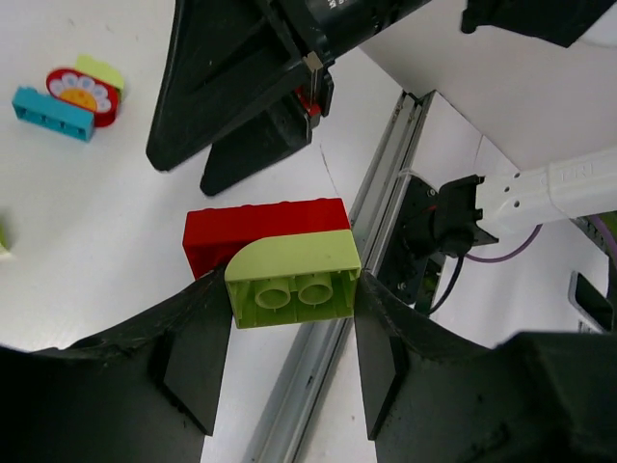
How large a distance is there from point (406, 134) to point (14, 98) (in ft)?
1.770

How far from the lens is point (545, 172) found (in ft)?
1.298

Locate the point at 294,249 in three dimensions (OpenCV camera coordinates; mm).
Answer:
(-5, 5, 143)

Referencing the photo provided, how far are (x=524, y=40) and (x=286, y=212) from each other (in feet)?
1.924

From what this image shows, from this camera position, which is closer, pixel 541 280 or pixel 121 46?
pixel 121 46

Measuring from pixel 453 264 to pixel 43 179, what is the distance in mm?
569

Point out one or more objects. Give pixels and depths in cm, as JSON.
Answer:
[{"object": "cyan lego", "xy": [52, 113], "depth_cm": 35.5}, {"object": "metal rail", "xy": [371, 183], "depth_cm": 58.1}, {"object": "red lego", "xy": [260, 227], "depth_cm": 15.1}, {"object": "lime green lego", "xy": [294, 280], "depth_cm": 14.3}]

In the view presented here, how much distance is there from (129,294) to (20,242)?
0.349 ft

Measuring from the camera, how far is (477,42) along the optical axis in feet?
1.914

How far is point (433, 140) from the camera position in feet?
2.144

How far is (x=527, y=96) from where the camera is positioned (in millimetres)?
623

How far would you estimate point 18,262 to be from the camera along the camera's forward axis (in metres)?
0.342

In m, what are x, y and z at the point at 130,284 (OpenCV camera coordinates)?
(-0.181, 0.050, 0.384)

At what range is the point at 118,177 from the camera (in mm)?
400

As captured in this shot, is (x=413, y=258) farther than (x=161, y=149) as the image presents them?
Yes

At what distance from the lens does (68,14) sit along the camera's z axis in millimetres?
413

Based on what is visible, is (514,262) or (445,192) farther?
(514,262)

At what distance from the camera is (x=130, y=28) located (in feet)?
1.457
